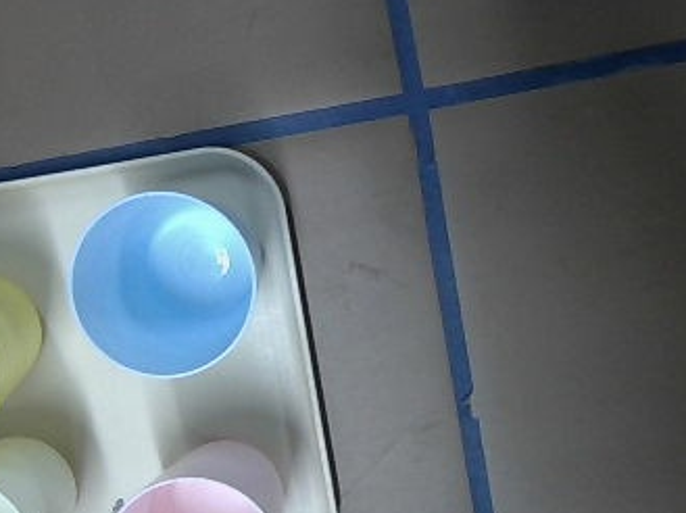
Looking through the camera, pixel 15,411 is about 489 mm away.
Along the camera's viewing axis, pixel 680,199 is 465 mm out.
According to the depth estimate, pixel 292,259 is 469 mm from the camera.
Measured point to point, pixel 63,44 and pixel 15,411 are 183 mm apart.
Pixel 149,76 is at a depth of 471 mm.
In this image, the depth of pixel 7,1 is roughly 470 mm.
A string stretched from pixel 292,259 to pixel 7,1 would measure 184 mm.
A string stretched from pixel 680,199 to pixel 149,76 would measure 264 mm.
